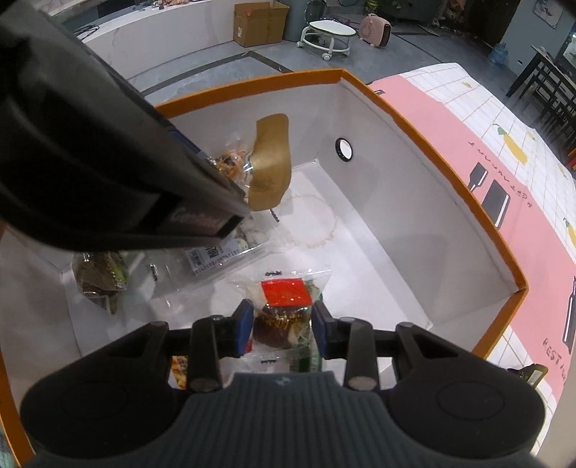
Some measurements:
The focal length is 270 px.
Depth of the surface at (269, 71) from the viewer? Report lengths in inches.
42.1 inches

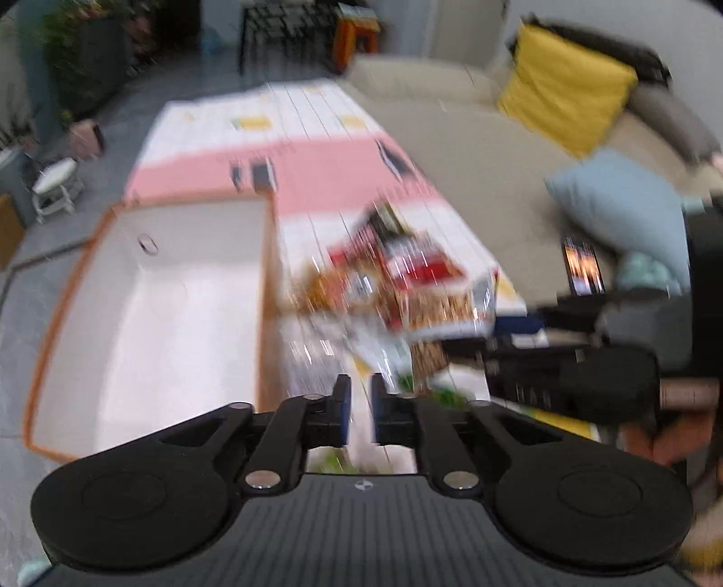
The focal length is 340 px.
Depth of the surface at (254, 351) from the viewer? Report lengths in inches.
13.7 inches

